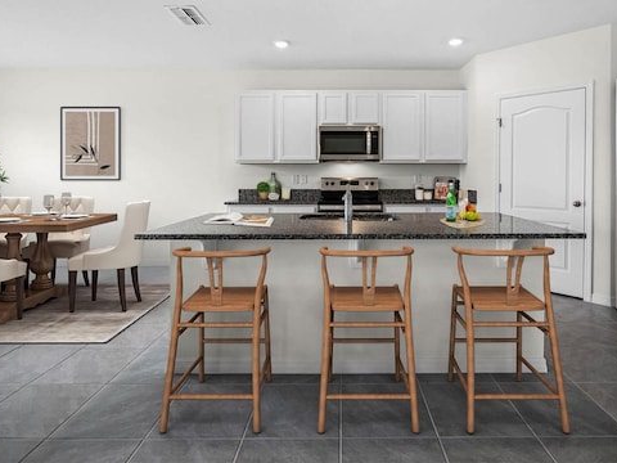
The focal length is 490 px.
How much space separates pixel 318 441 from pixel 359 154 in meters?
4.11

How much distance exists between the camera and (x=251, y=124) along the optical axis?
5.86 metres

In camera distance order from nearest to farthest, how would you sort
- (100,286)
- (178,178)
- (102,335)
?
1. (102,335)
2. (100,286)
3. (178,178)

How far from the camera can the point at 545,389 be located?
257 cm

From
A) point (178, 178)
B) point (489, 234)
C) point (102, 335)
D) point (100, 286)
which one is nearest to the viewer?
point (489, 234)

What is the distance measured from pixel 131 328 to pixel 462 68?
4672 mm

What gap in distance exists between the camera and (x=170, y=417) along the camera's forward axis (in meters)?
2.35

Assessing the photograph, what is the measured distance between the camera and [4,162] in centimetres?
646

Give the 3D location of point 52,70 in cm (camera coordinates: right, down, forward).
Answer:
(-317, -200, 630)

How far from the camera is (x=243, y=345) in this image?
284 cm

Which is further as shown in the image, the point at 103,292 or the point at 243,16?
the point at 103,292

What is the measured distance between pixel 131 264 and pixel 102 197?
2.33 metres

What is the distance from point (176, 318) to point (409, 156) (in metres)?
4.12

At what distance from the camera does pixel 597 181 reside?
435 centimetres

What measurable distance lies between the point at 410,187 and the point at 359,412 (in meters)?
4.18

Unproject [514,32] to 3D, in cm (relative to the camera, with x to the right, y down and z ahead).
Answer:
(193, -186, 450)

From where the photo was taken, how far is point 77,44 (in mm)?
5177

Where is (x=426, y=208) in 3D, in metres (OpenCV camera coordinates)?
(1.35, -0.26, 5.58)

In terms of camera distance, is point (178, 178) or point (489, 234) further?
point (178, 178)

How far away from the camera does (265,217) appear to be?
3.08 m

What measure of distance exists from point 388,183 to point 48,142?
4.31 metres

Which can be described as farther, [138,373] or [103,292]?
[103,292]

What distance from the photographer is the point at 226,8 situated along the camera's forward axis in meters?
4.04
